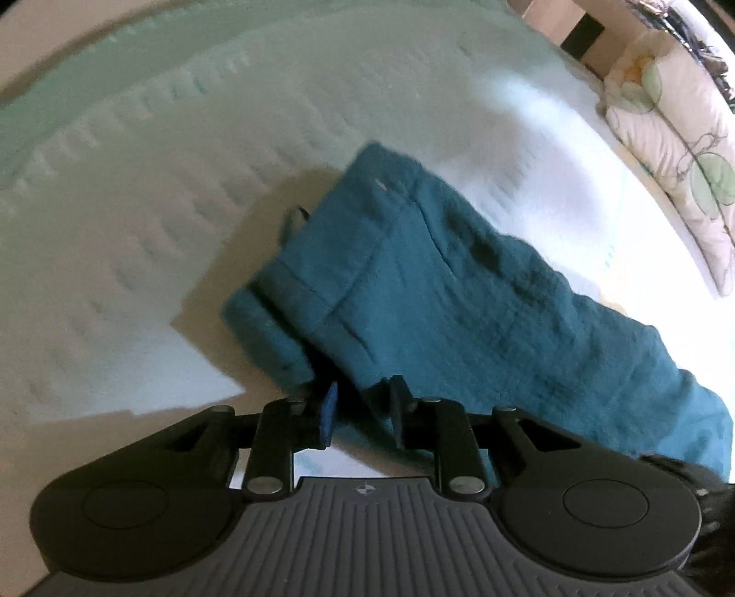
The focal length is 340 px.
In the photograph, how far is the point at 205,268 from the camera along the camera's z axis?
0.18 meters

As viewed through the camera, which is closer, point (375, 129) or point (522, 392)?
point (522, 392)

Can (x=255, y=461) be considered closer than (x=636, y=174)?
Yes

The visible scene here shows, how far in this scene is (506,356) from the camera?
206 millimetres

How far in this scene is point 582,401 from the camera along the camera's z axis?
212 millimetres

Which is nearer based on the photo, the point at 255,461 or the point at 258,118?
the point at 255,461

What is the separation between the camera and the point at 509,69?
0.42m

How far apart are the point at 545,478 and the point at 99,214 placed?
0.869 feet

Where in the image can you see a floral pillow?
[680,152]

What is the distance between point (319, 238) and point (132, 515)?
14.3 cm

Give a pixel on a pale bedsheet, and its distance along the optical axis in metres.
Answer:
(138, 207), 0.182 metres

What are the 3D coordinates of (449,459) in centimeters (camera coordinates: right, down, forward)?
(2.0, 3.5, 7.0)

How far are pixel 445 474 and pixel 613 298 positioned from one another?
0.35m

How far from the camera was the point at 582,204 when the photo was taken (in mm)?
336

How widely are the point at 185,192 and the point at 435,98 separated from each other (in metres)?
0.27

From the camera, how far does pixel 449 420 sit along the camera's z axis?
8.9cm

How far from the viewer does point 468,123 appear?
31.2 cm

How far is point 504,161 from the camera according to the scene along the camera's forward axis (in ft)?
1.00

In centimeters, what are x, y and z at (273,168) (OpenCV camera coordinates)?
(-6.4, -9.9, 22.2)

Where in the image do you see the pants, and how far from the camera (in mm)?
(460,285), 204 mm
